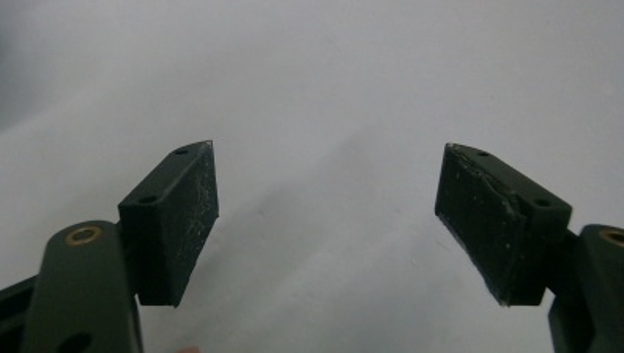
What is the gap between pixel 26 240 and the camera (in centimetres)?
11.7

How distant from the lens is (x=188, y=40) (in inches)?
6.22

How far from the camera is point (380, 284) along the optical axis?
13.1cm

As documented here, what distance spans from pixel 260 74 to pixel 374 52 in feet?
0.197

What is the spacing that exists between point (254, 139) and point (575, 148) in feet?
0.521

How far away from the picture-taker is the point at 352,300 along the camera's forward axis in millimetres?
127

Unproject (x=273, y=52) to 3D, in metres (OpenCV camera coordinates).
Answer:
(-0.019, -0.059, 0.163)

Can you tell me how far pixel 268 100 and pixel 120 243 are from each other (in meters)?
0.099

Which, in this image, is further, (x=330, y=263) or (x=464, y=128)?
(x=464, y=128)

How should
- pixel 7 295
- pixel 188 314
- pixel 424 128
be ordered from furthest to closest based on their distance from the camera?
pixel 424 128 > pixel 188 314 > pixel 7 295

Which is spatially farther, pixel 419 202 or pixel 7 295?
pixel 419 202

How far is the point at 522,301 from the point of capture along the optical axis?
0.261 feet

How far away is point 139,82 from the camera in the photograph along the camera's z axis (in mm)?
146

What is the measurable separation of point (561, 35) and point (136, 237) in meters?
0.246

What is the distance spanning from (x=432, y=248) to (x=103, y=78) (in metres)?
0.156

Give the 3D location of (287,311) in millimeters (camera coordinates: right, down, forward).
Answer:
(-9, 48, 122)

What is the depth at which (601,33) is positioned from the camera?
0.208m

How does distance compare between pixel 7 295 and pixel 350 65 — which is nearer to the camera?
pixel 7 295

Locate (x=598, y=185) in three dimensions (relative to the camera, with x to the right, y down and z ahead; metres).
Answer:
(0.137, 0.004, 0.166)

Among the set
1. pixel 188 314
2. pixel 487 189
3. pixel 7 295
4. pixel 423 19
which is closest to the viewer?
pixel 7 295

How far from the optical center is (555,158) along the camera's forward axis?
168mm

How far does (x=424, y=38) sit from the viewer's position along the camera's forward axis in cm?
18.4

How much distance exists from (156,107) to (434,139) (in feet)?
0.409
